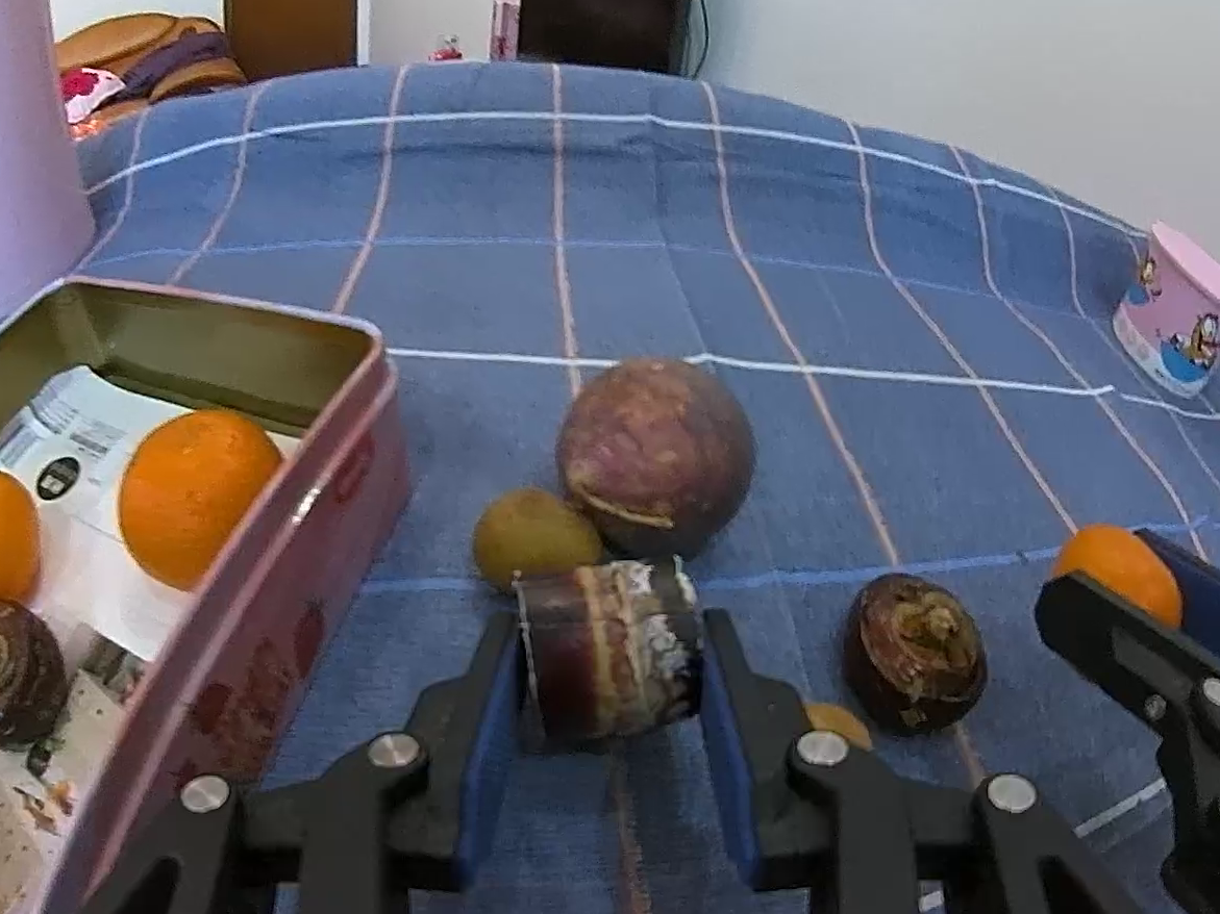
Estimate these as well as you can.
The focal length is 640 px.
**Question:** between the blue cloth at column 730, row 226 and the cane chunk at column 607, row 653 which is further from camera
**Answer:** blue cloth

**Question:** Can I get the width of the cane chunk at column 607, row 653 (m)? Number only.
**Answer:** 0.03

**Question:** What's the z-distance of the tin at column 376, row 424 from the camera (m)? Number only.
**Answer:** 0.14

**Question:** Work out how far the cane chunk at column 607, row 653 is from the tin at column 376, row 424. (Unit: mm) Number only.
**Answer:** 74

